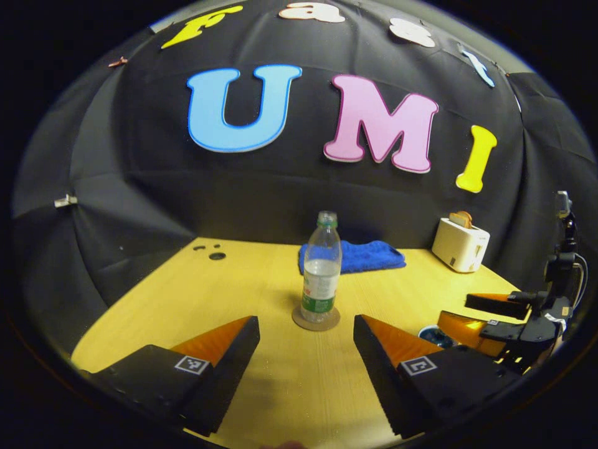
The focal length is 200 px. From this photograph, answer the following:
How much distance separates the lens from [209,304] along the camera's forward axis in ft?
0.558

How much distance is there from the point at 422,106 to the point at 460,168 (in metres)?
0.130

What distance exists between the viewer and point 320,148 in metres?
0.232

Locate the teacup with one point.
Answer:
(435,337)

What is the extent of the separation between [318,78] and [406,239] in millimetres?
309

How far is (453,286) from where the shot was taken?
0.656 ft

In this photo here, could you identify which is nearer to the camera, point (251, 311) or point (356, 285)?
point (251, 311)

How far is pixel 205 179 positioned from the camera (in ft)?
0.827

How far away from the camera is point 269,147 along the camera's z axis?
23.2cm

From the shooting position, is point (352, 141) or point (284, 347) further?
point (352, 141)

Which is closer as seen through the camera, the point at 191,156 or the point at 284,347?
the point at 284,347

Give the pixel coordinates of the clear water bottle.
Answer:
[320, 268]

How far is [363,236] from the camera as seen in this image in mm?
296

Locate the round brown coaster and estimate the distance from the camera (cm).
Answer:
(316, 327), 15.4 cm

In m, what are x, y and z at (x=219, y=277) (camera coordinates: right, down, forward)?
(-0.095, 0.072, 0.217)

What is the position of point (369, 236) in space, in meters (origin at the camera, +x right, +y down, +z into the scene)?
(0.110, 0.021, 0.296)

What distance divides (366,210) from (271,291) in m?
0.179

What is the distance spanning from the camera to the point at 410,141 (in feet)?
0.721

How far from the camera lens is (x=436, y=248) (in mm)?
288

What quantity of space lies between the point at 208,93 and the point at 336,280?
0.953 feet
